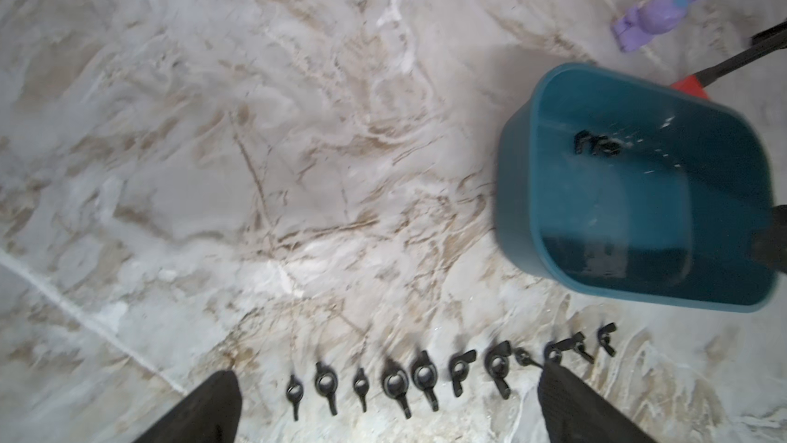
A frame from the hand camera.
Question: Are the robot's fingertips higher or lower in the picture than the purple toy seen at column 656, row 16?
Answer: lower

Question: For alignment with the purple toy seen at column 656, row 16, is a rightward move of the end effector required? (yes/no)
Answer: yes

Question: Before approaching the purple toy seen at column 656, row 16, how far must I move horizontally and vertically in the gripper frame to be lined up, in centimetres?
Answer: right: 25.5 cm / up: 10.6 cm

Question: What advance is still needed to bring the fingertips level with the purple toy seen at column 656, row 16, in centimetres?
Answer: 28.2 cm

